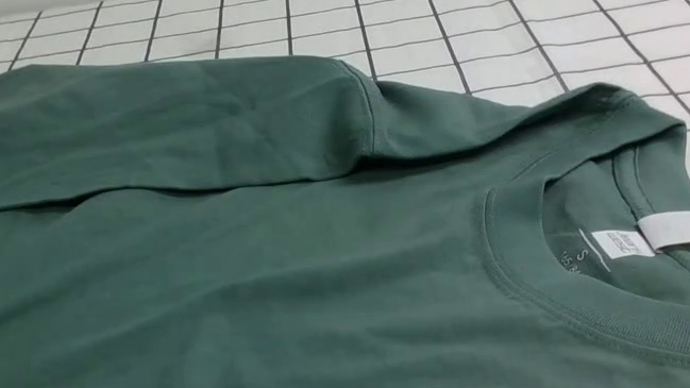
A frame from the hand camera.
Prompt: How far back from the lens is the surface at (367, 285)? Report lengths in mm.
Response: 388

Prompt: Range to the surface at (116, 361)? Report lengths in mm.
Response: 365

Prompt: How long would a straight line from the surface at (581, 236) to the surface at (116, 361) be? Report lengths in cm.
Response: 19.3

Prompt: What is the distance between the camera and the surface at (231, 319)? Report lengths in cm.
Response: 37.9

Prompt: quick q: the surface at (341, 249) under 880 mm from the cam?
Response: Yes

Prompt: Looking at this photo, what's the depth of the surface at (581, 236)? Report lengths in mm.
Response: 398

